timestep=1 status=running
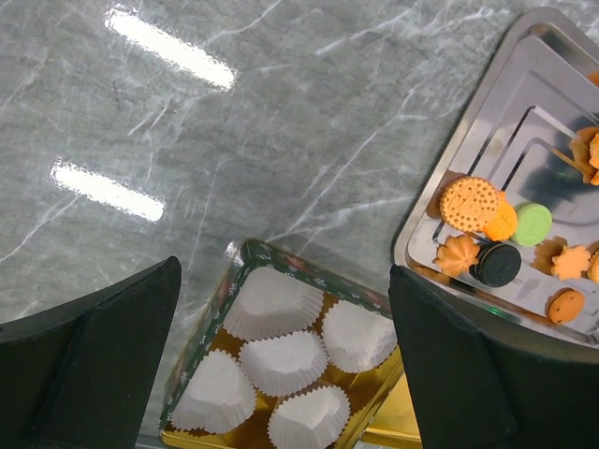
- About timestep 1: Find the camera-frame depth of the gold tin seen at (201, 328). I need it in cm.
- 29.8 centimetres
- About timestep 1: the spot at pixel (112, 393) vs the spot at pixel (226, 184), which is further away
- the spot at pixel (226, 184)
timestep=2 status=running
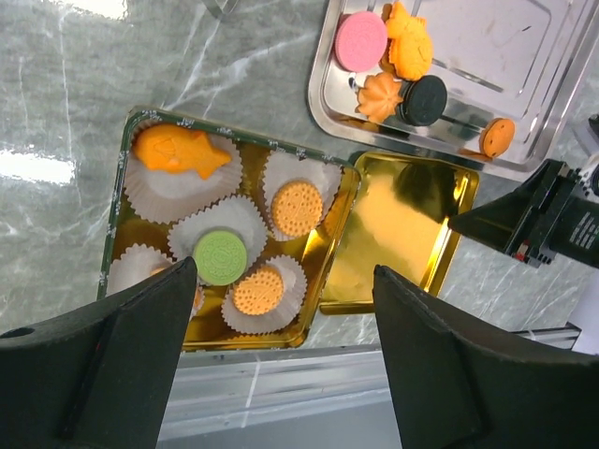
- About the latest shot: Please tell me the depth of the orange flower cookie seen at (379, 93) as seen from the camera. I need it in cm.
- 31.5 centimetres
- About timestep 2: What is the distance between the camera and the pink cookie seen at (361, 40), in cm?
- 28.9 centimetres
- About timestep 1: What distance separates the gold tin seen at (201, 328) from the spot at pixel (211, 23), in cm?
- 22.8 centimetres
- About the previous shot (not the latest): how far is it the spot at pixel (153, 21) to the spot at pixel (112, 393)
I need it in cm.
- 23.8 centimetres
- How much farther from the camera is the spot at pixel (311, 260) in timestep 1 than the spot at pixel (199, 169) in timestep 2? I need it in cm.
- 5.9 centimetres
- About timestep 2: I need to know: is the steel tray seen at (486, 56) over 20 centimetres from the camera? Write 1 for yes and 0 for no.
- 1
